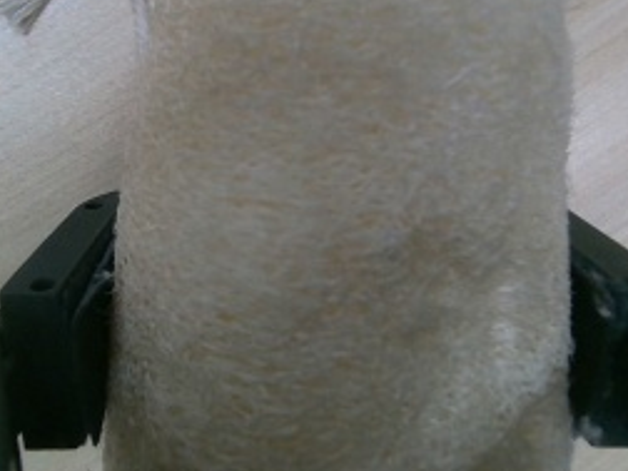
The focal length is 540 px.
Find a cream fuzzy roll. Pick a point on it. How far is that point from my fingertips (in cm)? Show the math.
Where the fingertips would meet: at (308, 225), depth ≈ 11.4 cm
Cream fuzzy roll: at (345, 287), depth ≈ 6.1 cm
Ahead = object depth - fingertip depth = 6.1 - 11.4 = -5.3 cm
Right of the fingertips ≈ 0.0 cm
Down from the fingertips ≈ 0.3 cm
Straight-line distance = sqrt(ahead^2 + right^2 + down^2) = sqrt((-5.3)^2 + 0.0^2 + 0.3^2) = 5.3 cm
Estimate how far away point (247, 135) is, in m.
0.063
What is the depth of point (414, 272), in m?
0.061
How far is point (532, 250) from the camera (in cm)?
6.6
